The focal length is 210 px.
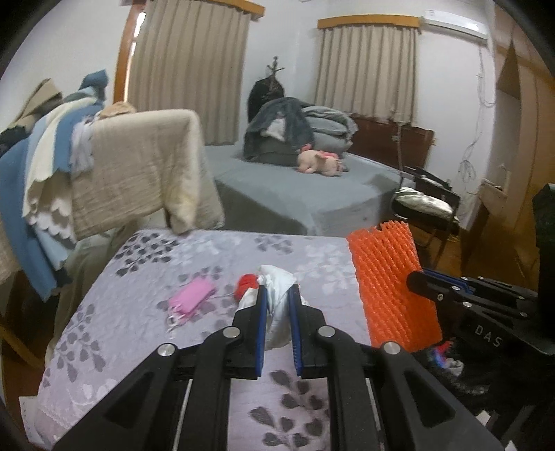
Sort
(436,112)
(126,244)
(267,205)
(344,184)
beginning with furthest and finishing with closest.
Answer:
1. (436,112)
2. (344,184)
3. (267,205)
4. (126,244)

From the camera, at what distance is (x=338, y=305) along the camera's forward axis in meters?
0.34

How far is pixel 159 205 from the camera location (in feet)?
1.70

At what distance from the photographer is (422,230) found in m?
1.84

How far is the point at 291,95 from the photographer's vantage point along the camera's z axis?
9.206ft

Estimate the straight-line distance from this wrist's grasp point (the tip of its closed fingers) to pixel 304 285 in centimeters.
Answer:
26.5

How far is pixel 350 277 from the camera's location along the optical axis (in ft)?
1.34

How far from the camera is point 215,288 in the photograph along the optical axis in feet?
1.12

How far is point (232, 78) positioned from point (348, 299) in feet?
9.34

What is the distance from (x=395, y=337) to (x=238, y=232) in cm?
42.4

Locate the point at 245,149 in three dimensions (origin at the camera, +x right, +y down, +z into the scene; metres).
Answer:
(-0.240, -0.658, 1.508)

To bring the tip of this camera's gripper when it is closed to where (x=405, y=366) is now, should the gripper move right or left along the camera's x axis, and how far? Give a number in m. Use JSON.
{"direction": "right", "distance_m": 0.041}

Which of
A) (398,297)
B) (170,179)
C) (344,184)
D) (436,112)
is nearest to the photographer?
(398,297)

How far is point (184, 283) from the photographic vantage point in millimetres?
353

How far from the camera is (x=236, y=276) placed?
388 millimetres

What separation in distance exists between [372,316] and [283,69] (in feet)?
10.52

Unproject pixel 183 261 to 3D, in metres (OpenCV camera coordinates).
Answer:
(-0.192, 0.050, 0.405)

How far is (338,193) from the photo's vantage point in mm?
1017

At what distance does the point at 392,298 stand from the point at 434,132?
8.419 feet

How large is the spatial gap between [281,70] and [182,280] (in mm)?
3336

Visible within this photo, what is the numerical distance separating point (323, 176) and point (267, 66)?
2.26 m

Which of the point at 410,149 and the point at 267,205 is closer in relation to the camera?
the point at 267,205

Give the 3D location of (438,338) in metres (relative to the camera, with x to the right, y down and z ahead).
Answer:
(0.133, 0.084, 0.123)

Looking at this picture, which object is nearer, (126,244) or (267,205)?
(126,244)

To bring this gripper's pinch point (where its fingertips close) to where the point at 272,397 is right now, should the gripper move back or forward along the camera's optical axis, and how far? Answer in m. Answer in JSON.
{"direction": "forward", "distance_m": 0.074}

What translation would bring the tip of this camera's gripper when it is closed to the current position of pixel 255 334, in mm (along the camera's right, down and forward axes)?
(-8, 3, -54)
